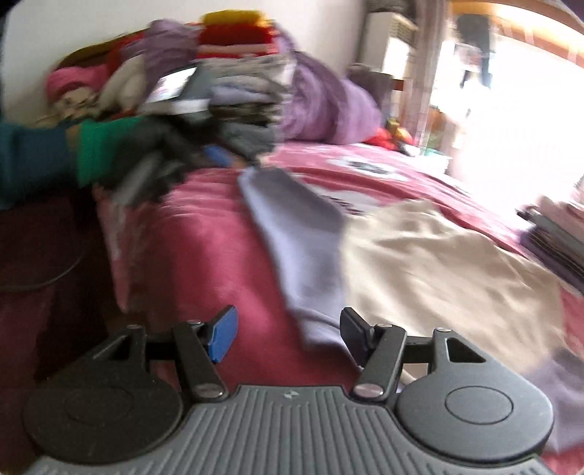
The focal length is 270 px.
If you measured from the camera, would the beige garment at (438, 263) or the purple pillow at (329, 106) be closer?
(A) the beige garment
(B) the purple pillow
Answer:
(A) the beige garment
If you measured from the camera, would the lilac garment at (303, 234) or pixel (433, 312) be closer?
(A) the lilac garment at (303, 234)
(B) pixel (433, 312)
Answer:
(B) pixel (433, 312)
If you measured from the camera, would pixel (305, 123) or pixel (399, 34) be closer?
(A) pixel (305, 123)
(B) pixel (399, 34)
Answer:
(A) pixel (305, 123)
If you measured from the camera, would pixel (238, 21) or pixel (179, 352) be closer?
(A) pixel (179, 352)
(B) pixel (238, 21)
Answer:
(A) pixel (179, 352)
If you measured from the camera, would pixel (368, 150) or pixel (343, 263) be closer?
(A) pixel (343, 263)
(B) pixel (368, 150)
Answer:
(A) pixel (343, 263)
how far is pixel (238, 21) from the purple pillow at (329, 106) in real life
(A) 338 mm
(B) 491 mm
(C) 713 mm
Answer:
(B) 491 mm
